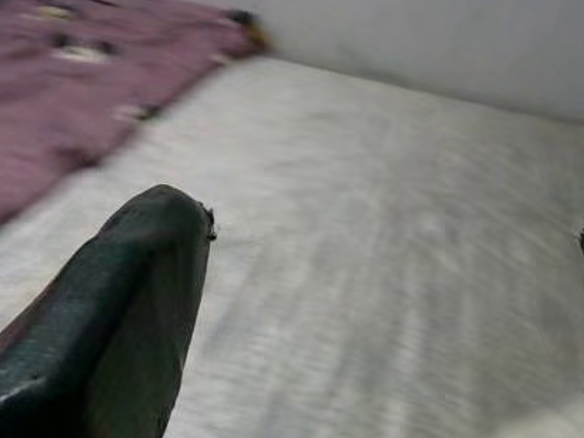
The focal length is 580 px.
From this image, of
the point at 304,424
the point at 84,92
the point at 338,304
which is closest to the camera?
the point at 304,424

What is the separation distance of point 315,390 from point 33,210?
0.461 m

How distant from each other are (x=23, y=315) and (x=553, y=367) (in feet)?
2.187

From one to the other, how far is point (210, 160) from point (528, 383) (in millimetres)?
583

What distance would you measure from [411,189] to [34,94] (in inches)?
26.55

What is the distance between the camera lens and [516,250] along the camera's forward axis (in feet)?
2.679

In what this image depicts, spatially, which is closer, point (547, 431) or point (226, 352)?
point (547, 431)

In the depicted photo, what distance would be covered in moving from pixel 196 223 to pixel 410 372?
1.807ft

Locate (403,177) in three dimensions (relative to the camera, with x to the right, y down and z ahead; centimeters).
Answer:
(19.0, -7.0, 96.9)

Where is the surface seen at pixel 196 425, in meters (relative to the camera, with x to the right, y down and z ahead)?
(-0.084, 0.183, 0.529)

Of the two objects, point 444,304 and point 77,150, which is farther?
point 77,150

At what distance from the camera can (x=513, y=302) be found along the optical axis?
2.354 ft

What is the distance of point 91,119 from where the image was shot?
0.972 metres

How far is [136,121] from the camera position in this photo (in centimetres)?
102.0

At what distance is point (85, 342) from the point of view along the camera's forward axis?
0.063 m

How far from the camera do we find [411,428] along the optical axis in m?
0.543

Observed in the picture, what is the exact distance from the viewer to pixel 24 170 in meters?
0.830

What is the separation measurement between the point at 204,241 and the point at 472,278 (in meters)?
0.702

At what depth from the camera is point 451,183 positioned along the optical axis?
0.968 meters

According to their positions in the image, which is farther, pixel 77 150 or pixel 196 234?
pixel 77 150

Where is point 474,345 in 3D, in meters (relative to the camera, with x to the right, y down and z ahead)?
(0.208, 0.145, 0.646)

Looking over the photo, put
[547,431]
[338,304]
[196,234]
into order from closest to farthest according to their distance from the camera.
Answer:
[196,234] < [547,431] < [338,304]

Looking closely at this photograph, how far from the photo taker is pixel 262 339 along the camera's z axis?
62.4cm
